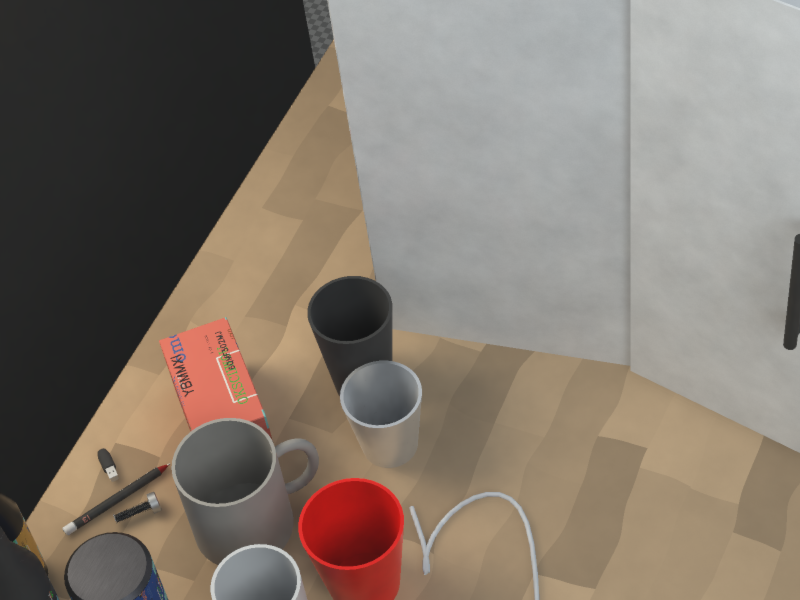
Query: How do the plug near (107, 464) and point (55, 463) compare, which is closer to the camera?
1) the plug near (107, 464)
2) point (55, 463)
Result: 1) the plug near (107, 464)
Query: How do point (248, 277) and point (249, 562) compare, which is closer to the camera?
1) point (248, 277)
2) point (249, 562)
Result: 2) point (249, 562)
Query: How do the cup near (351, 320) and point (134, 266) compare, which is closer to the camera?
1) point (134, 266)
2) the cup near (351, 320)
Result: 2) the cup near (351, 320)
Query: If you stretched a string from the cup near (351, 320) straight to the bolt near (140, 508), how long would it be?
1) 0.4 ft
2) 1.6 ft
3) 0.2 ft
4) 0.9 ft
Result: 4) 0.9 ft
